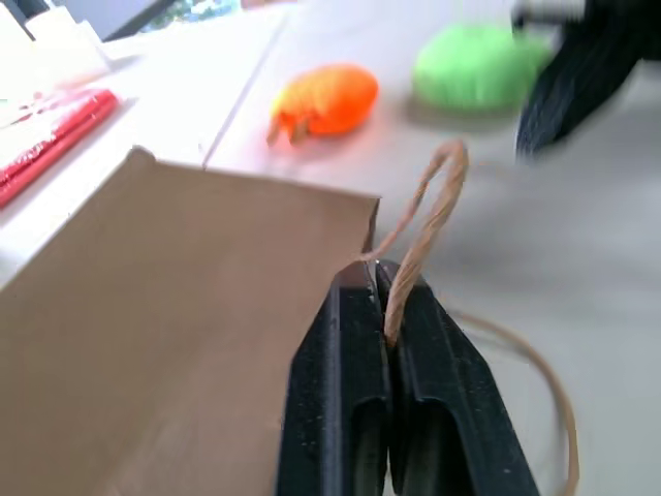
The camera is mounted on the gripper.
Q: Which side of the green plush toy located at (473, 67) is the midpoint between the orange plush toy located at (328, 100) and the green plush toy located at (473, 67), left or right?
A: left
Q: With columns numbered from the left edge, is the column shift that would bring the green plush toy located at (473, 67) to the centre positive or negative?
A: negative
